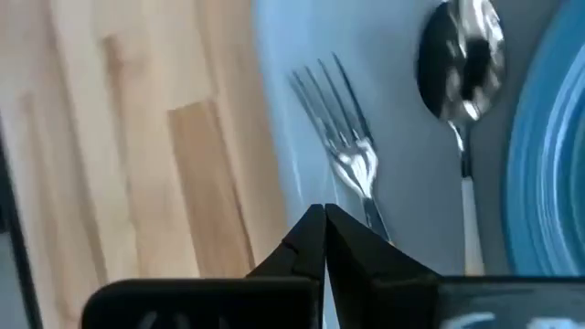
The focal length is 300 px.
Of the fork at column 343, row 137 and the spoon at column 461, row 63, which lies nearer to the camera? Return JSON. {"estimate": "spoon"}
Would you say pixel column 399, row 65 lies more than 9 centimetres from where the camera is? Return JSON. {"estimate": true}
